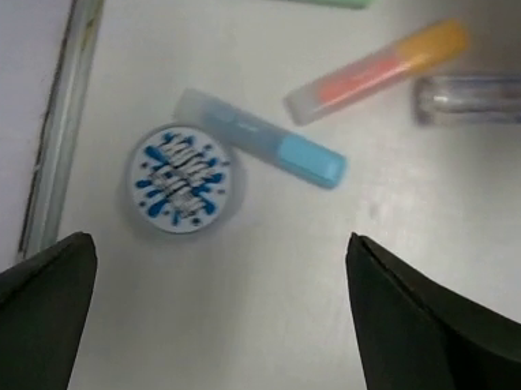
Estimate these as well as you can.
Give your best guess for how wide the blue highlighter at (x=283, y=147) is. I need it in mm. 23
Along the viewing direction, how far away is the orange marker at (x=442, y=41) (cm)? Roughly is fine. 34
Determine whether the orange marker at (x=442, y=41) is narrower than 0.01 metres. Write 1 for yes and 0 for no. 0
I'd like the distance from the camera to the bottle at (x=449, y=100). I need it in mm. 326
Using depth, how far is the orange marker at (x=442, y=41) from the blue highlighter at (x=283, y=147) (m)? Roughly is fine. 0.12
